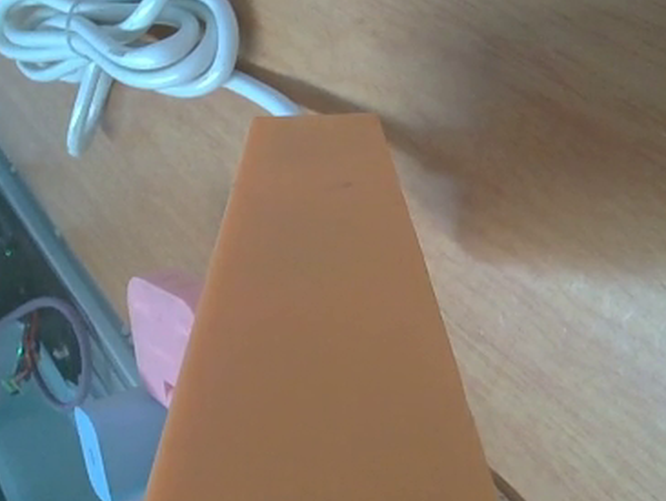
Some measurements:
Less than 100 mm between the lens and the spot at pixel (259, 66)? no
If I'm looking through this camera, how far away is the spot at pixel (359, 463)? ~82 mm
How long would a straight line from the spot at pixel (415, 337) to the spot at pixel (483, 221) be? ~92 mm
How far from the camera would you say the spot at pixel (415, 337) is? ~104 mm
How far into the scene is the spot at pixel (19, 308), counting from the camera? ~508 mm
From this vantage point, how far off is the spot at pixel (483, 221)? ~190 mm
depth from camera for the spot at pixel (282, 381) ~96 mm
